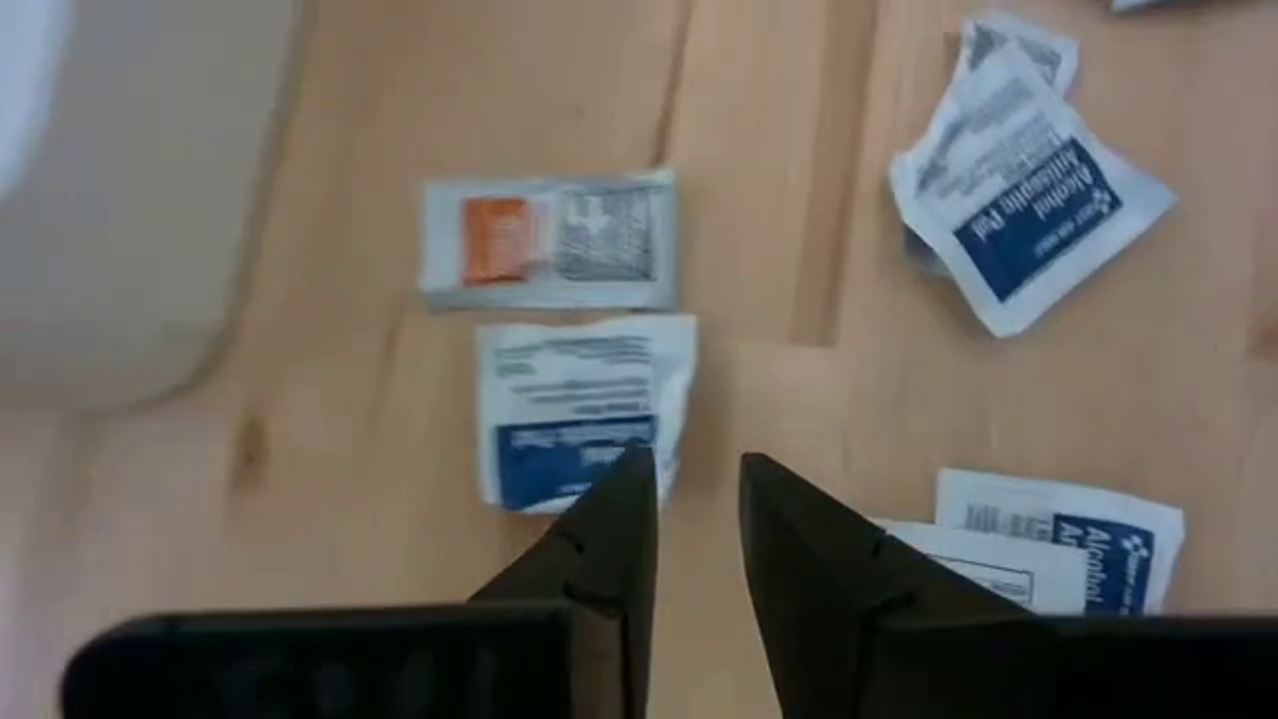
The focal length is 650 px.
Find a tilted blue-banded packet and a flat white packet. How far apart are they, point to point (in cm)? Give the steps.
Tilted blue-banded packet: at (1023, 184), depth ≈ 14.5 cm
Flat white packet: at (584, 408), depth ≈ 15.0 cm
Gap across the image ≈ 11.2 cm
Depth gap = 15.0 − 14.5 = 0.5 cm
Total distance = √(gap across the image² + depth gap²) = √(11.2² + 0.5²) = 11.2 cm
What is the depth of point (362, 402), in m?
0.153
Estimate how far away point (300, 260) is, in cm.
15.4
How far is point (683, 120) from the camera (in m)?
0.152
